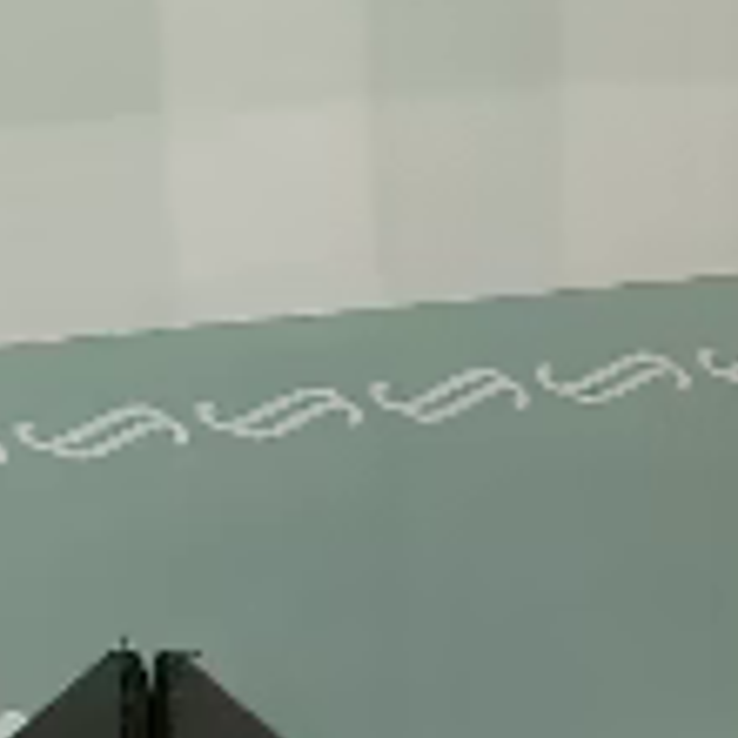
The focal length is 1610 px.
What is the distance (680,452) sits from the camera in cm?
34.3

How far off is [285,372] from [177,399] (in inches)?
0.85

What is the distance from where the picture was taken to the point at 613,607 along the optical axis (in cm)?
34.3

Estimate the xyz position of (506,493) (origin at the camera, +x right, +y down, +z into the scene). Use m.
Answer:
(0.028, 0.025, 0.331)

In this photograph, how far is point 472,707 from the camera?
1.102ft

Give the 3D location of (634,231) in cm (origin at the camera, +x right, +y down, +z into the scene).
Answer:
(5.2, -2.7, 33.1)

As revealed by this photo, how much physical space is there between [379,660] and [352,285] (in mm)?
77

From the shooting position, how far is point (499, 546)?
0.33 metres

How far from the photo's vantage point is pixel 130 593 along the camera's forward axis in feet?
1.01

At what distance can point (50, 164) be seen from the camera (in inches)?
11.45

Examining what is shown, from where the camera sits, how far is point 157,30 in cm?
29.3

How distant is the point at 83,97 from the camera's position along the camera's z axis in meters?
0.29

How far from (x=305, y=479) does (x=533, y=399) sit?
0.05m

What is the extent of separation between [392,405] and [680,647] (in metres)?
0.09

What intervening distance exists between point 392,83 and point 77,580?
0.11 meters

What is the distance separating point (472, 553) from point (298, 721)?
0.161ft

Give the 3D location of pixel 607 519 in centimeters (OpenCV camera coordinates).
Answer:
(4.9, 3.1, 34.0)

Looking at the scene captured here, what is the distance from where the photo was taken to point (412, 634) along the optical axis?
1.079 feet
